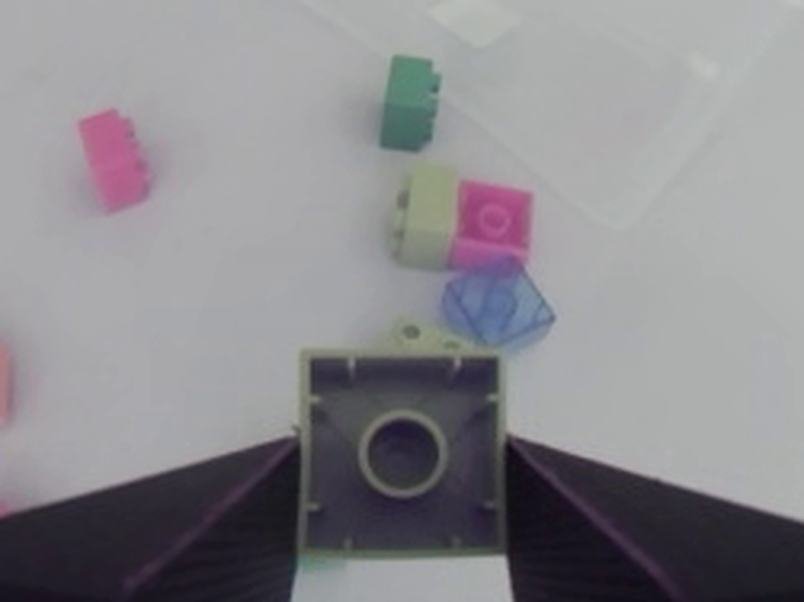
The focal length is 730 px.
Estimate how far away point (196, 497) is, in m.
0.069
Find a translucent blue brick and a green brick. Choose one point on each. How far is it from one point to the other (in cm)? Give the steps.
Translucent blue brick: pixel (494, 309), depth: about 27.5 cm
Green brick: pixel (414, 104), depth: about 31.3 cm
Gap across the image: about 9.2 cm
Depth gap = 31.3 - 27.5 = 3.8 cm
Total distance = sqrt(gap across the image^2 + depth gap^2) = sqrt(9.2^2 + 3.8^2) = 10.0 cm
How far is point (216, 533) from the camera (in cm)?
6.3
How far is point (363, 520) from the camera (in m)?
0.100
